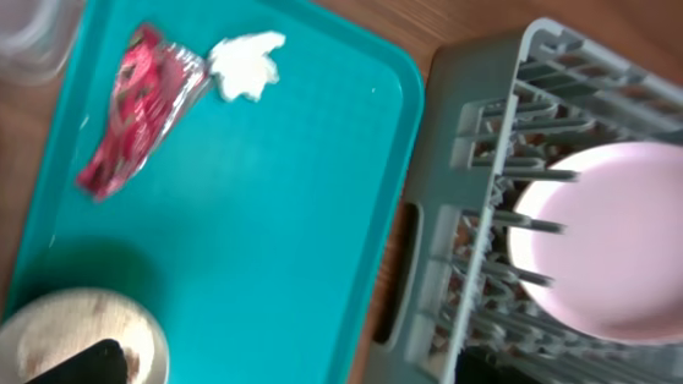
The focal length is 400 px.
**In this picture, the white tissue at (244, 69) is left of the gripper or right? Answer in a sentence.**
Measured against the claw, the white tissue at (244, 69) lies left.

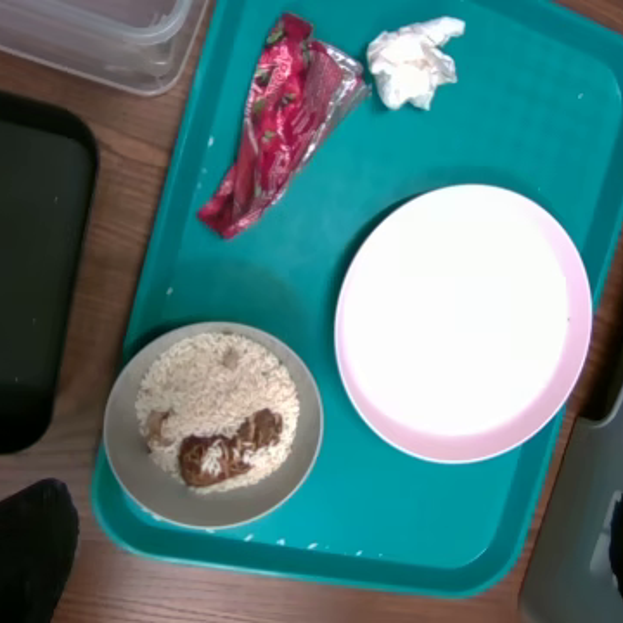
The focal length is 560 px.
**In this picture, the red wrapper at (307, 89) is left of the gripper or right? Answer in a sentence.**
Measured against the claw, the red wrapper at (307, 89) lies left.

